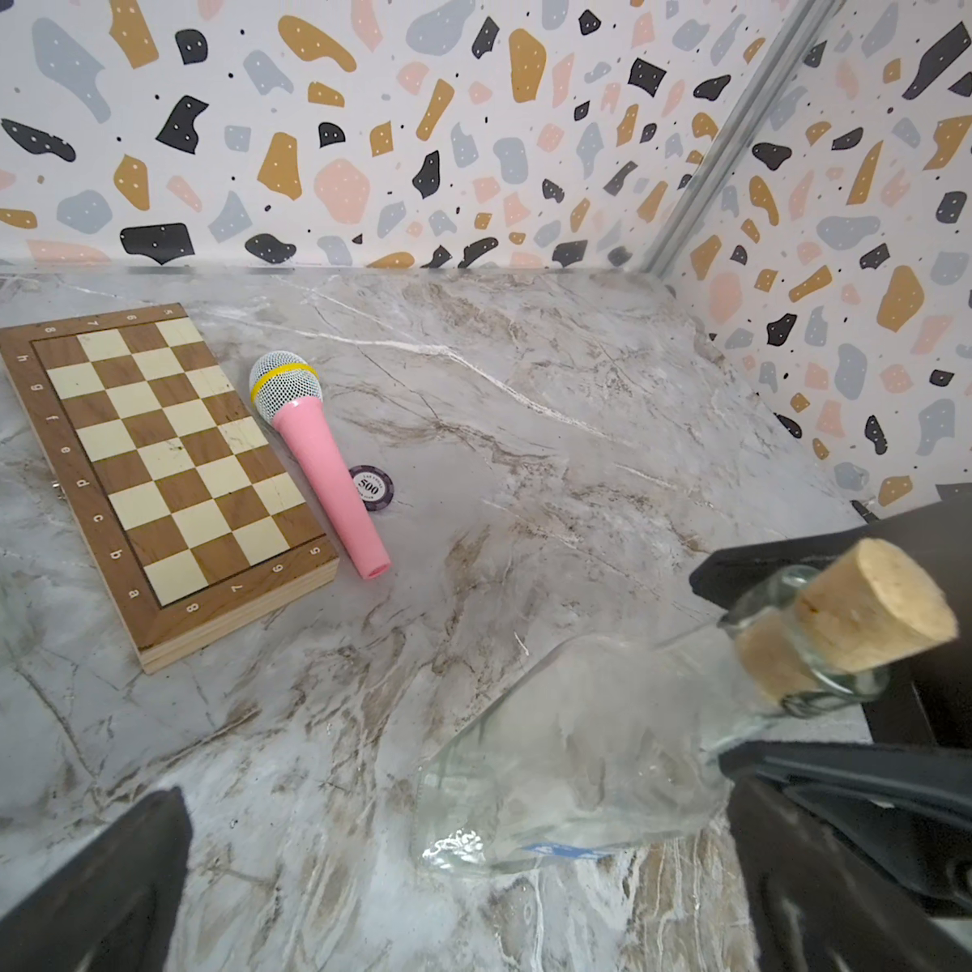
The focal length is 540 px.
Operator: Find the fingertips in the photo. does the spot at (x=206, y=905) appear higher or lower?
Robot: lower
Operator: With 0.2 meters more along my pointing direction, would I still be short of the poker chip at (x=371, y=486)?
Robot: yes
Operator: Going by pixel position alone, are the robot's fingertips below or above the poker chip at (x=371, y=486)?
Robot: below
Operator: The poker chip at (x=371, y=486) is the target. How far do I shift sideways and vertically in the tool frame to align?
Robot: left by 0.068 meters, then down by 0.088 meters
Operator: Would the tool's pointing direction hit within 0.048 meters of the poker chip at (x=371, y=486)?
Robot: no
